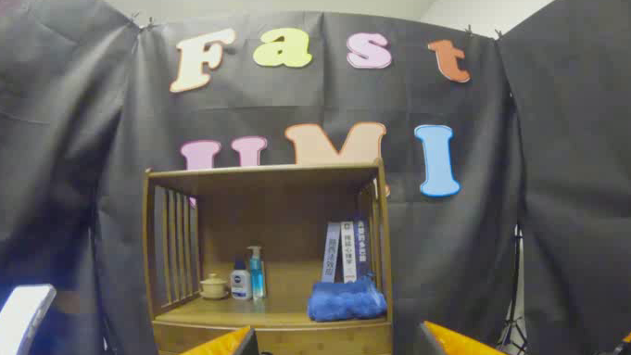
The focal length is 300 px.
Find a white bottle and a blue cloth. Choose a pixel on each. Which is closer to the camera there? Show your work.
White bottle: pixel (239, 279), depth ~ 90.2 cm
Blue cloth: pixel (342, 300), depth ~ 65.4 cm
Depths: 65.4 < 90.2
Answer: blue cloth
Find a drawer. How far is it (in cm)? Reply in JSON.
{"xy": [337, 351], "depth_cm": 61.4}
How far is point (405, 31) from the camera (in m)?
1.202
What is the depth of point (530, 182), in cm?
115.9
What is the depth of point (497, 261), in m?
1.148
